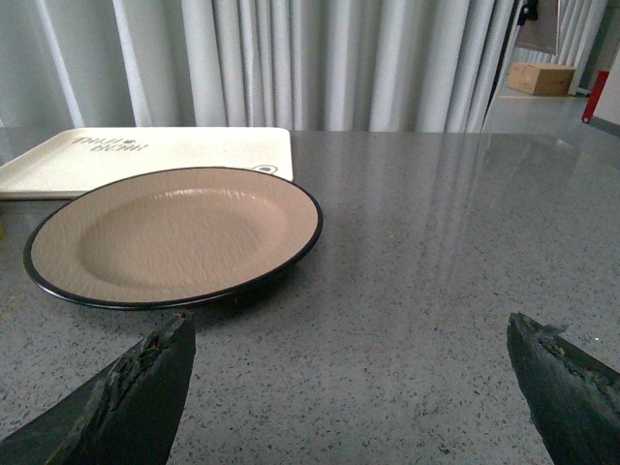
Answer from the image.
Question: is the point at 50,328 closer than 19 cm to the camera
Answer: no

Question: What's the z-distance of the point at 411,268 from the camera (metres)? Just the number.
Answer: 0.34

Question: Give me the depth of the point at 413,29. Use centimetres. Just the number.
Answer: 65

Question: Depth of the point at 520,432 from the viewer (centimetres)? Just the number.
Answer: 21

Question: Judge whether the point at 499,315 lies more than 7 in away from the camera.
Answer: yes

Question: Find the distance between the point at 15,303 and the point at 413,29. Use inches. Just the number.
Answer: 27

